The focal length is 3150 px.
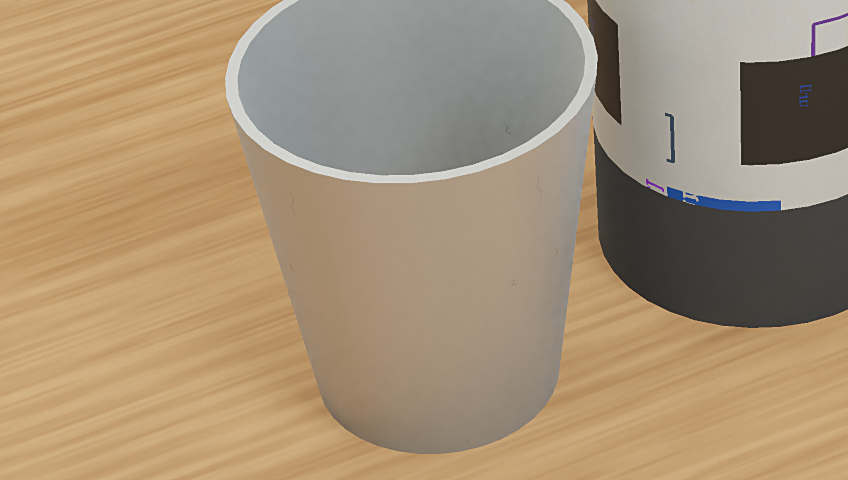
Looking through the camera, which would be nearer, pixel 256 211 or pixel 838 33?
pixel 838 33

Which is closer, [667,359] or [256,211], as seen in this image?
[667,359]

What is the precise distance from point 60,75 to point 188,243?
0.095 meters

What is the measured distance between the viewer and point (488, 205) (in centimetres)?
75.0

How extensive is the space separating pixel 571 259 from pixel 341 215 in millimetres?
76

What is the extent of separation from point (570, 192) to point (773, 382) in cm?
8.9

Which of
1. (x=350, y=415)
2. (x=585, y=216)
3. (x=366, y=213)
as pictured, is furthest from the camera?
(x=585, y=216)

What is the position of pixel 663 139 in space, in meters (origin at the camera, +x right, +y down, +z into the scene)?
(0.062, -0.026, 0.812)

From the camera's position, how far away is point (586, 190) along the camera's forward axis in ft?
2.926

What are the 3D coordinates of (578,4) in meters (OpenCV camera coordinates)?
(0.047, -0.072, 0.962)

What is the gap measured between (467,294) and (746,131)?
8.7 cm

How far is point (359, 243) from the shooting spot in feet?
2.482

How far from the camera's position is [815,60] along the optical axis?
0.787 metres

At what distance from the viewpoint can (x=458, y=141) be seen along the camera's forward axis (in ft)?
2.728

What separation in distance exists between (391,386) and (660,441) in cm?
7.2

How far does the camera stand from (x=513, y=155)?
743 mm

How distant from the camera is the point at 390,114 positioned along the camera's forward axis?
2.715ft

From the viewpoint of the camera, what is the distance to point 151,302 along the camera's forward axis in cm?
86.7

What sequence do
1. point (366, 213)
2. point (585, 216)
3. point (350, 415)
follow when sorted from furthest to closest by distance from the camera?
point (585, 216), point (350, 415), point (366, 213)

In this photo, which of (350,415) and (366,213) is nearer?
(366,213)

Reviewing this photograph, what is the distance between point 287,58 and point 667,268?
11.9 centimetres

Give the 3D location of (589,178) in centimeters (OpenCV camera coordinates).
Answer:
(4.7, -1.7, 89.6)

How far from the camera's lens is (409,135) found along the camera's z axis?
0.832m
